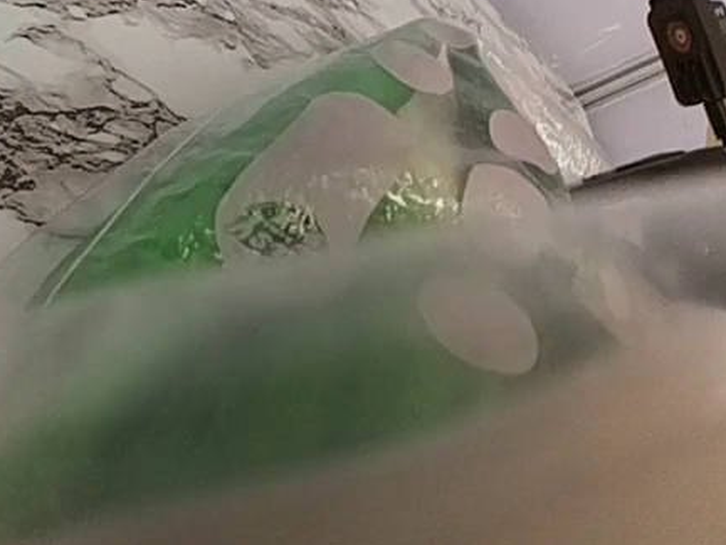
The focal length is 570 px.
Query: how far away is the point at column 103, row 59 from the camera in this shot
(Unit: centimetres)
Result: 14.3 centimetres
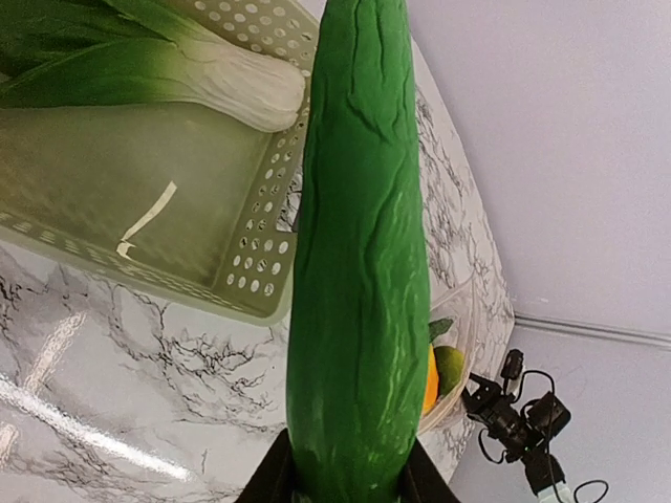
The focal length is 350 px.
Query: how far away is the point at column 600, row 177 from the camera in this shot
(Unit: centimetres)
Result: 48.0 centimetres
